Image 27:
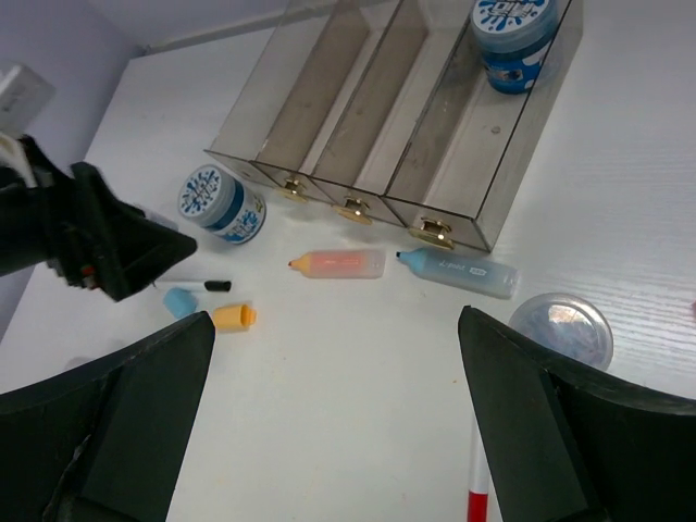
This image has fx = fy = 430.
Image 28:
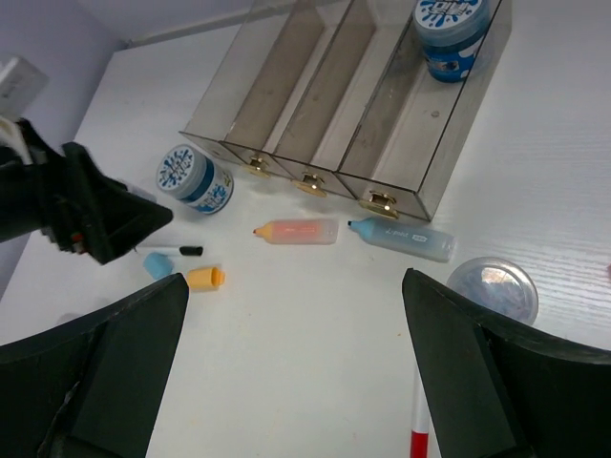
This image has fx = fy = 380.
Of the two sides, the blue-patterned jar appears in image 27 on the right.
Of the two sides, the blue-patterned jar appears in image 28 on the right.
